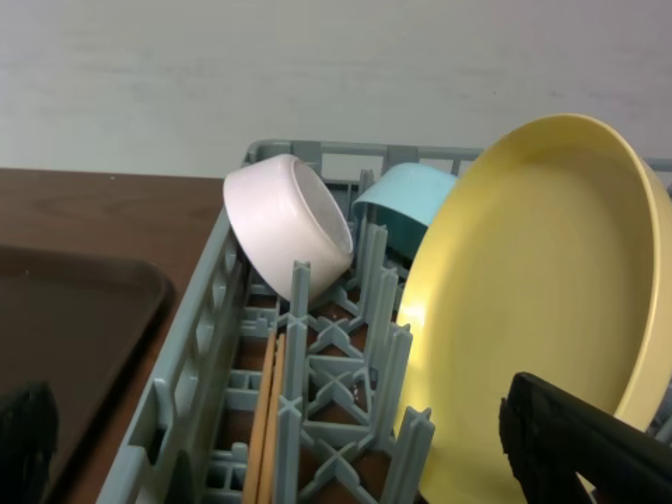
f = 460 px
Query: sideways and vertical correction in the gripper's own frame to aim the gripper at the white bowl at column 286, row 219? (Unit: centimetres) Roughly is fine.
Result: 1 centimetre right; 3 centimetres down
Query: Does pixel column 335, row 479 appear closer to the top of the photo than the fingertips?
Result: No
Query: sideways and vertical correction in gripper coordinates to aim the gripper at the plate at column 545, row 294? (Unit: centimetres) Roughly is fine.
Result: 12 centimetres right / 3 centimetres down
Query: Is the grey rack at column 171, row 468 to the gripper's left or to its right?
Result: Left
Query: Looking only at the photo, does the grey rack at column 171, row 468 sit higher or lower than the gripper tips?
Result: Lower
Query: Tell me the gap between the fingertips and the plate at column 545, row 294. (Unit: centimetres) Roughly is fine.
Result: 17 centimetres
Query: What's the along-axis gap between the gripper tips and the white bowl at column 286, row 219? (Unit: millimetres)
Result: 209 millimetres
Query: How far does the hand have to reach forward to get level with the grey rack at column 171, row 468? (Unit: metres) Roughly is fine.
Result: 0.07 metres
